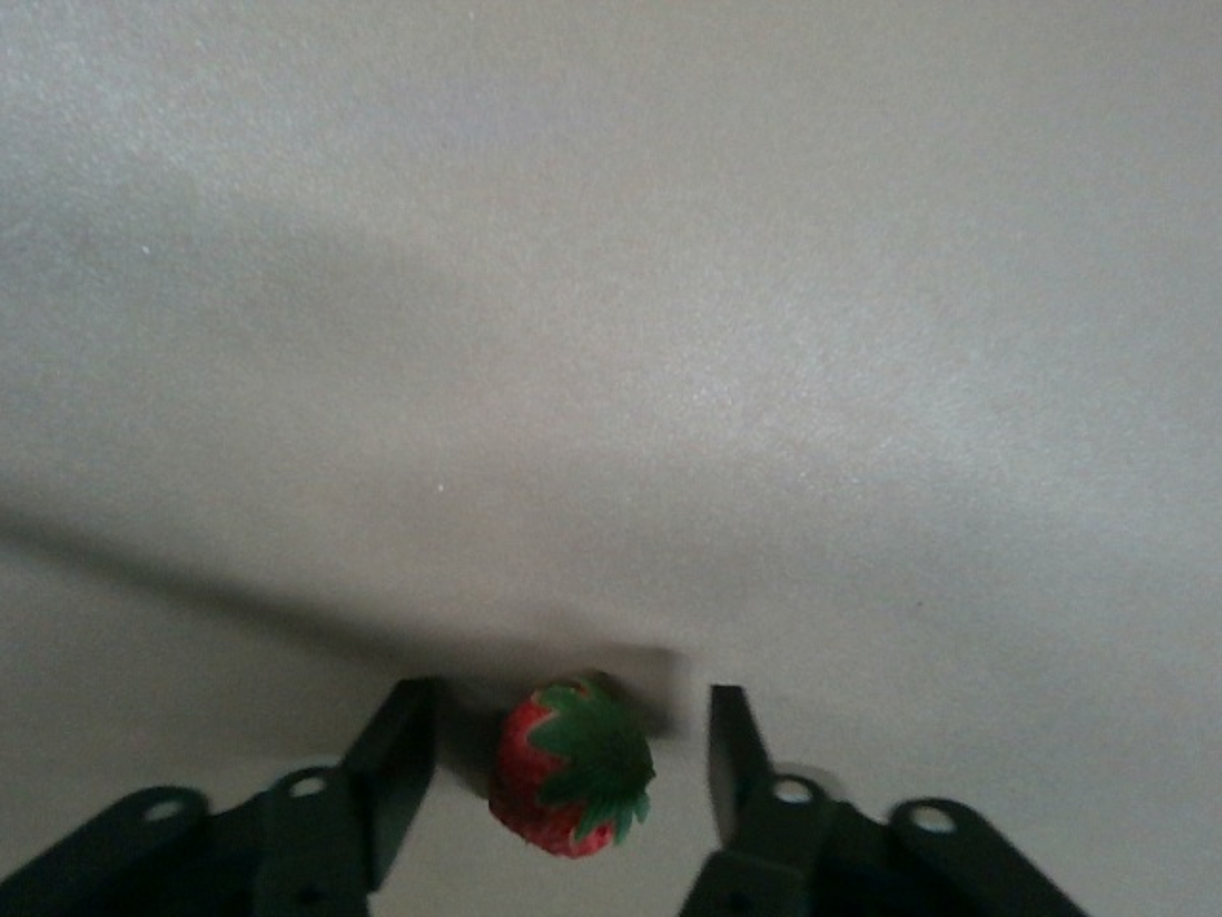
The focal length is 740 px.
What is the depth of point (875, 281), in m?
0.156
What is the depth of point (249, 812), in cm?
11.4
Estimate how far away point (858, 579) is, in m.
0.167
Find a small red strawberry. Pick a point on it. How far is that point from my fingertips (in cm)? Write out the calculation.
Where the fingertips would meet: at (570, 746), depth ≈ 16.4 cm
Small red strawberry: at (575, 765), depth ≈ 14.2 cm
Ahead = object depth - fingertip depth = 14.2 - 16.4 = -2.2 cm
Right of the fingertips ≈ 0.2 cm
Down from the fingertips ≈ -0.5 cm
Total distance = √(ahead² + right² + down²) = √((-2.2)² + 0.2² + (-0.5)²) = 2.3 cm
